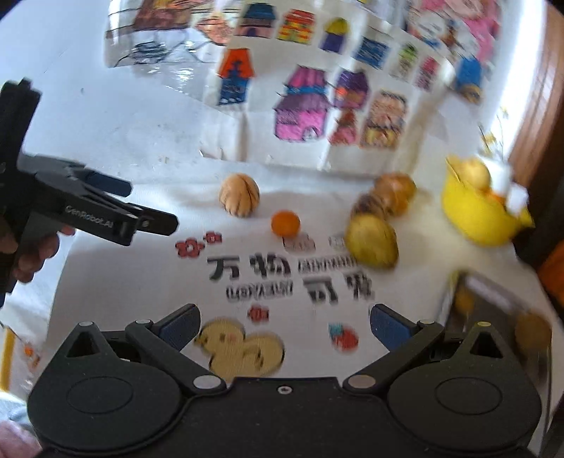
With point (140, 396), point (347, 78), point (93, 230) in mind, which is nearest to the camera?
point (140, 396)

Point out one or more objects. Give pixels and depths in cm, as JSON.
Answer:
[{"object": "melon", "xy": [240, 195], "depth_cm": 29.9}]

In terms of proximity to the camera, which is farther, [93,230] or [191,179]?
[191,179]

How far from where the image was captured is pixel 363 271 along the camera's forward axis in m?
0.293

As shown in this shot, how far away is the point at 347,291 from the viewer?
0.266m

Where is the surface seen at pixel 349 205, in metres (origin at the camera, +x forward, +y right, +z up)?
(0.397, 0.099, 0.058)

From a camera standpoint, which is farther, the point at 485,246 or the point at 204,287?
the point at 485,246

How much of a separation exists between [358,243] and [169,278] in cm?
19.9

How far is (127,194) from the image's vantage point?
25.3cm

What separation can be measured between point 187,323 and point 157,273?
0.156 meters

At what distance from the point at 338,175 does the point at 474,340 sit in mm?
381

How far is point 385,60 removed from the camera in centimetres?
29.4

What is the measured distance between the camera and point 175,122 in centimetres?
30.0

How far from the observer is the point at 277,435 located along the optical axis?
4.1cm

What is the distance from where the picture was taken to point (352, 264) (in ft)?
0.980

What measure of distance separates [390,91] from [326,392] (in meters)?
0.414

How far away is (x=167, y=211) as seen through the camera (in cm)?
30.5

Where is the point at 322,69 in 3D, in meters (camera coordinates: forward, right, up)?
(0.292, 0.049, 0.228)
